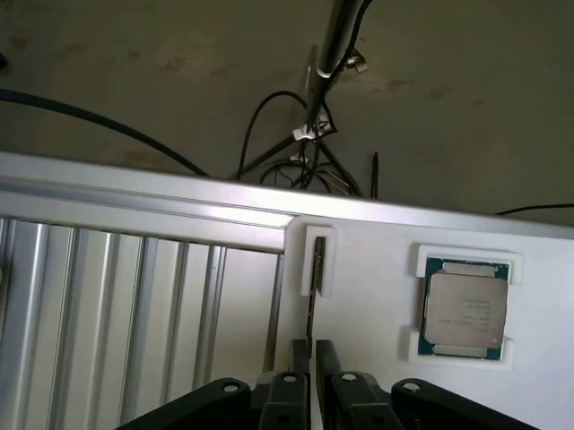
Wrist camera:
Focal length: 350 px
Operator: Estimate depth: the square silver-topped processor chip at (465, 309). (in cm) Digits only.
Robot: 18.6
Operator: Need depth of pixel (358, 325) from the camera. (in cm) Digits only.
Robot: 19.8
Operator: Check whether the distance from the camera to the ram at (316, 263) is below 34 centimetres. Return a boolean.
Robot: true
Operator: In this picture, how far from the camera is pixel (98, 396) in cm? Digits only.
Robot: 20.3
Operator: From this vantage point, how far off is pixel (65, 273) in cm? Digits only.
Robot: 20.3
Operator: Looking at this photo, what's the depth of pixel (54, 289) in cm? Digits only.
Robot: 20.3
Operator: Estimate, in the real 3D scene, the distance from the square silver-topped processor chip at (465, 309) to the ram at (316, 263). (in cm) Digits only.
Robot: 8.6
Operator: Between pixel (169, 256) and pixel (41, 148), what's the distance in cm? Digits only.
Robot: 110.3
